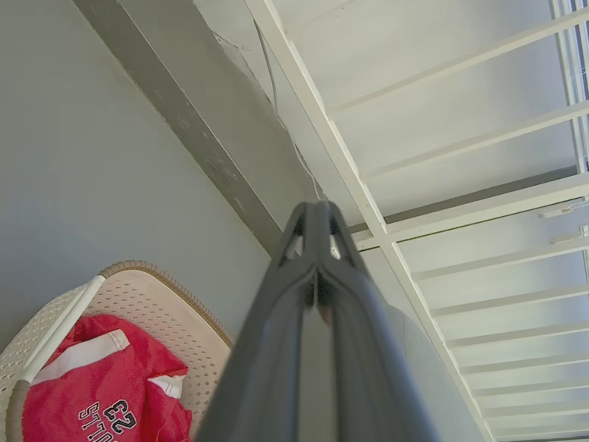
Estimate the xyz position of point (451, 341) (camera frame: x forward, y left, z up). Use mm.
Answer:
(1278, -536, -411)

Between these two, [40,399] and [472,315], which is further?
[472,315]

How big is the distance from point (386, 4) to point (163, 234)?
2.363 feet

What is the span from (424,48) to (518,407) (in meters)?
1.337

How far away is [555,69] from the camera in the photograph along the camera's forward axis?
2.743ft

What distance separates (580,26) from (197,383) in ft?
3.082

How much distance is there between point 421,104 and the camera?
967 mm

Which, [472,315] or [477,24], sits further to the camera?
[472,315]

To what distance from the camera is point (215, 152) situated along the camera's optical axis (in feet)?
2.451

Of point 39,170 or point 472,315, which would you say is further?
point 472,315

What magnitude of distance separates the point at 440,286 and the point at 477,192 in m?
0.315

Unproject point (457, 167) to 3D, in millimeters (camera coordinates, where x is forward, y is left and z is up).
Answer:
(1061, -476, 155)

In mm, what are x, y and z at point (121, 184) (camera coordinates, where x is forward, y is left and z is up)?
(596, 278, 59)

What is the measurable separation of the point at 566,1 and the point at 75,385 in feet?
3.327

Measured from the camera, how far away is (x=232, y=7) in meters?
0.807

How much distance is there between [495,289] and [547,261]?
0.567ft

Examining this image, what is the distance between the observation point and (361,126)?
103.8 cm

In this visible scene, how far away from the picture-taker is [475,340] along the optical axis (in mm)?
1248

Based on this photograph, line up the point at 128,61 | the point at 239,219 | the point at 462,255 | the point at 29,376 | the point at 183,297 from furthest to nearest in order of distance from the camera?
the point at 462,255 > the point at 239,219 > the point at 128,61 > the point at 183,297 > the point at 29,376

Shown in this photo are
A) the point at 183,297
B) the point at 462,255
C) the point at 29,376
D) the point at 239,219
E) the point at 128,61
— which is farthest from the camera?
the point at 462,255

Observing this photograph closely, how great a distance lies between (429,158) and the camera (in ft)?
2.766

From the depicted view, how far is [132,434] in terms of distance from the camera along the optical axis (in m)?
0.415

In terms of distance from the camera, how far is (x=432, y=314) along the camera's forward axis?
3.904ft
